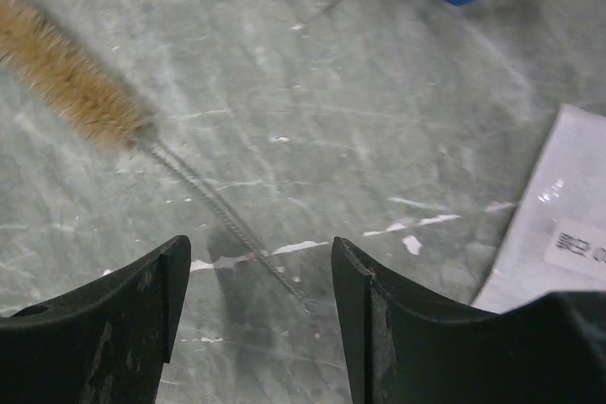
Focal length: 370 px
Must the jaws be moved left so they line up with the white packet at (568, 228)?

Nope

